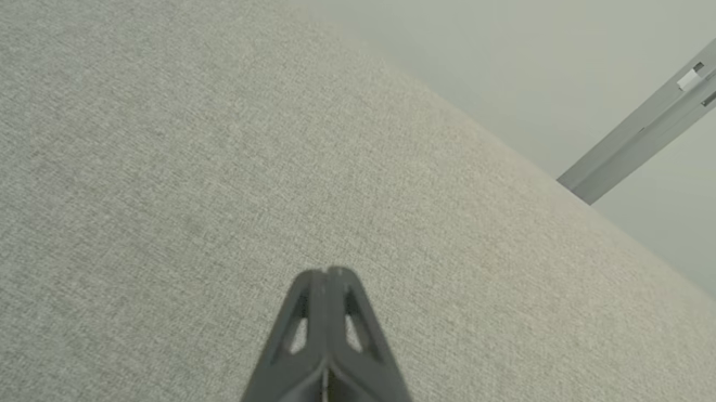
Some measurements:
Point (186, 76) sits 28.1 centimetres from the camera.
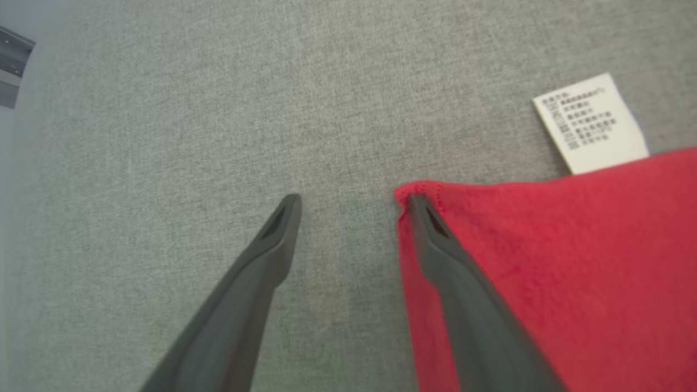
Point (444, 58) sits 10.4 centimetres from the camera.
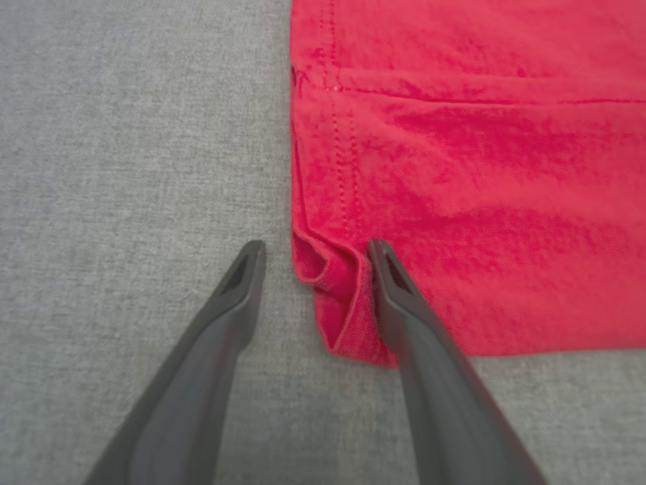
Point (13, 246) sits 9.7 centimetres from the camera.
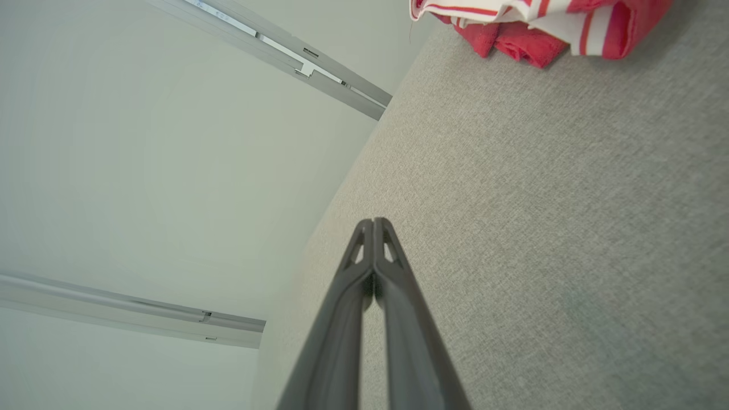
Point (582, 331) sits 12.2 centimetres from the camera.
